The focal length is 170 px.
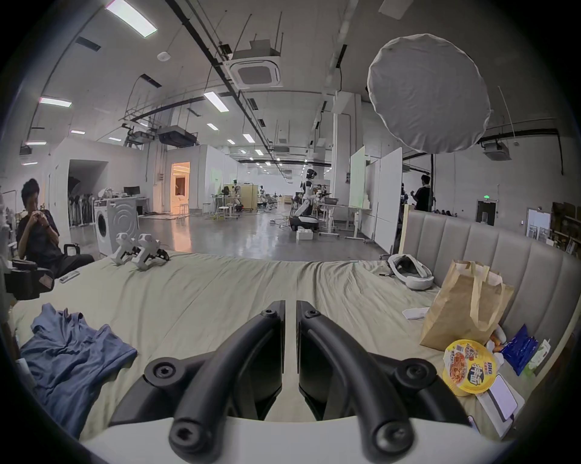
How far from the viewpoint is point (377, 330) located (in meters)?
0.425

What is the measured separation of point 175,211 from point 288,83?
6.618 m

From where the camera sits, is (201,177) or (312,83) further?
(201,177)

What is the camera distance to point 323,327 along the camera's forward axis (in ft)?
0.241

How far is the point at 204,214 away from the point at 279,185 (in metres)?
3.285

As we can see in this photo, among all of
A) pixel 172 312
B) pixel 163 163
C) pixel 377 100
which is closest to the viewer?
pixel 172 312

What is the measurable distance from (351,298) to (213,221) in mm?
5386

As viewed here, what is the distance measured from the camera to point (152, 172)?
210.17 inches

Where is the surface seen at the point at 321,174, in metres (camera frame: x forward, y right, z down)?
(6.837, 1.305, -2.420)

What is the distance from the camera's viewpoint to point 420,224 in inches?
31.58

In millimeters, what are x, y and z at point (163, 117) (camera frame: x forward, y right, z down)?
(4680, -5178, -4683)

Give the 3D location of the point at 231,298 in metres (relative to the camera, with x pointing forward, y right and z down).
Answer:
(0.577, -0.217, 0.240)

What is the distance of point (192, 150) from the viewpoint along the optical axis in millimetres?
6006

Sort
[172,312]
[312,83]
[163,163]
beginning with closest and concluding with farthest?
[172,312], [312,83], [163,163]

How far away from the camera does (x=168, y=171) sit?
6.005 meters

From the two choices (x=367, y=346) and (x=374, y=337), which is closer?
(x=367, y=346)

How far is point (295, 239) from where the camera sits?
360.9 cm

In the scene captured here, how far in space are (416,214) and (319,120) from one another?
22.296 feet

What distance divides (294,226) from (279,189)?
338.4 cm

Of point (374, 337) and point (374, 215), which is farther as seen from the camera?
point (374, 215)

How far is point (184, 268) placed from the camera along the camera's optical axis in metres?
0.763

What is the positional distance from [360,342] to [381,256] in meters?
2.463

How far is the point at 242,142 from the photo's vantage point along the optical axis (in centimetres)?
702.6
